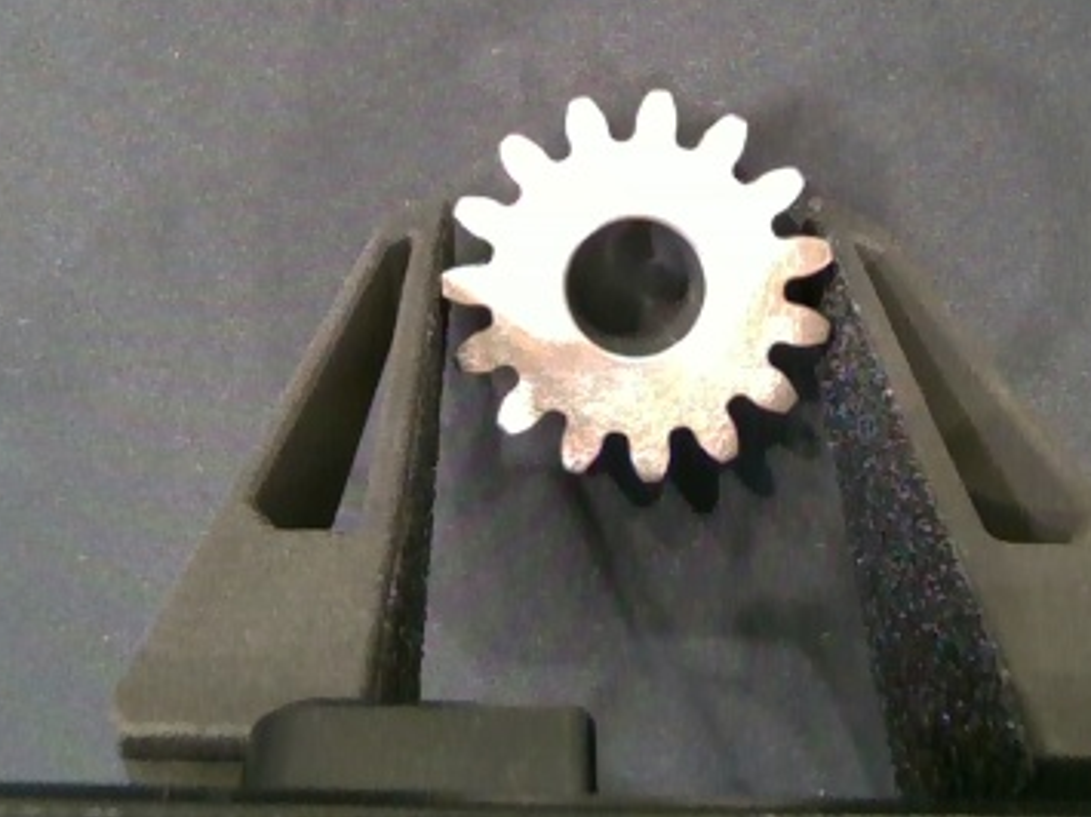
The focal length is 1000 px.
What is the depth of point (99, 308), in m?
0.136
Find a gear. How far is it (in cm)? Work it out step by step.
Position in the image: (640, 370)
Edges: (493, 316), (824, 244)
Size in the image = sqrt((824 - 493)^2 + (316 - 244)^2) = 339 px
Physical size ≈ 3.7 cm
Distance = focal length * physical size / size in the image = 1000 * 3.7 / 339 = 10.9 cm
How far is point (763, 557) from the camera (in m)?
0.135
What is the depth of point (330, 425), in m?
0.091
